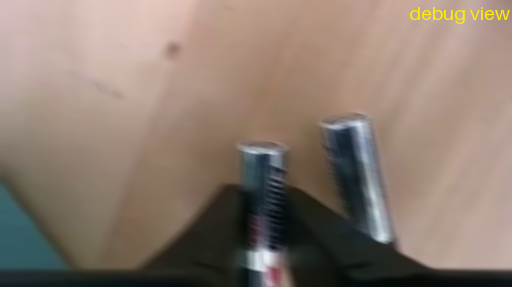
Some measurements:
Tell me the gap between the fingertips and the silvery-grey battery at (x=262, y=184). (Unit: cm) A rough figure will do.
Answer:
Approximately 2 centimeters.
